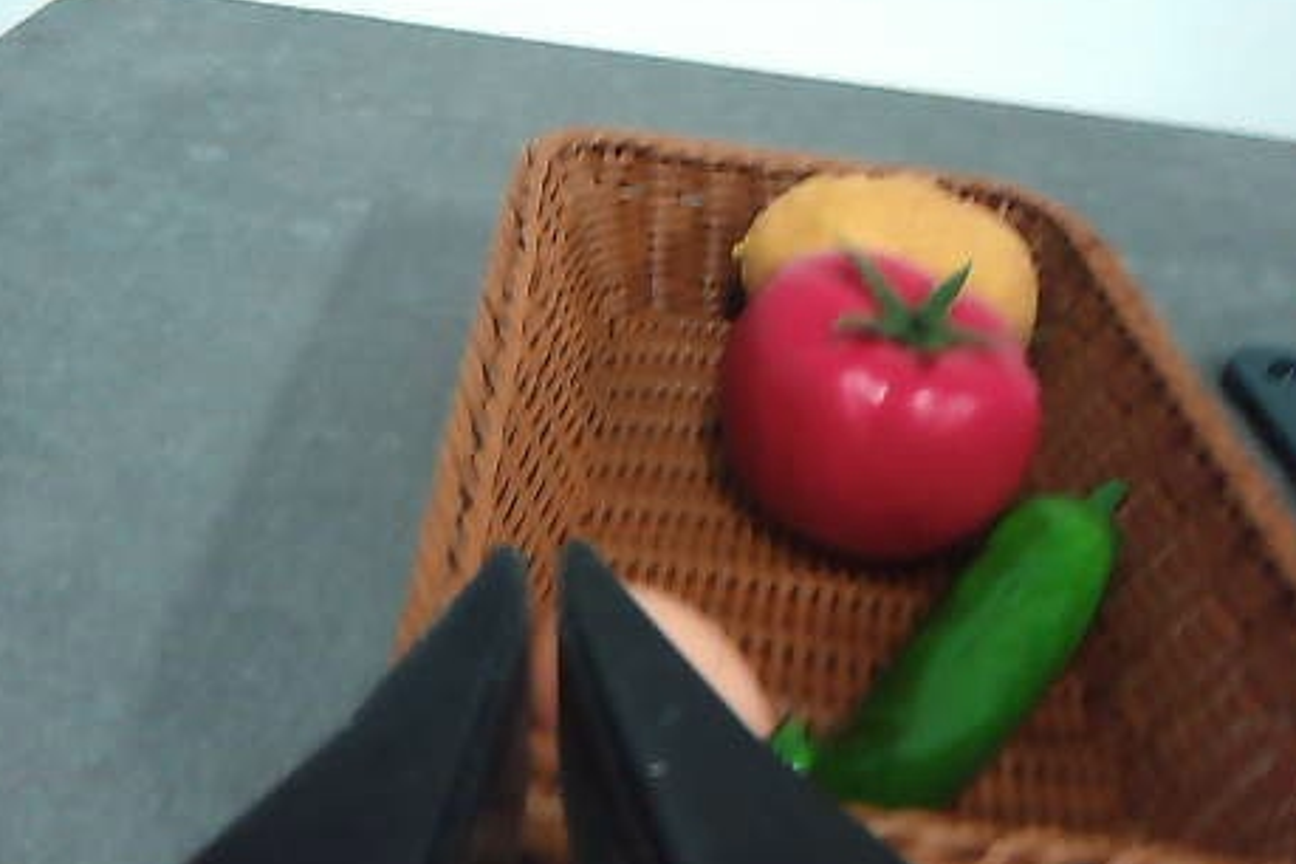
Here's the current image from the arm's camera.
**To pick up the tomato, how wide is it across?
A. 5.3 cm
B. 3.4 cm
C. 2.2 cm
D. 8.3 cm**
D

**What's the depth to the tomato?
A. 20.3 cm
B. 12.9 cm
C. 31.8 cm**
C

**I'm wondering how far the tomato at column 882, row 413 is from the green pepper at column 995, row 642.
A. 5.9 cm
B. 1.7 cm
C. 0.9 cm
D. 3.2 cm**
A

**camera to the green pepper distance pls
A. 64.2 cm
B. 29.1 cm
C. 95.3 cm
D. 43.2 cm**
B

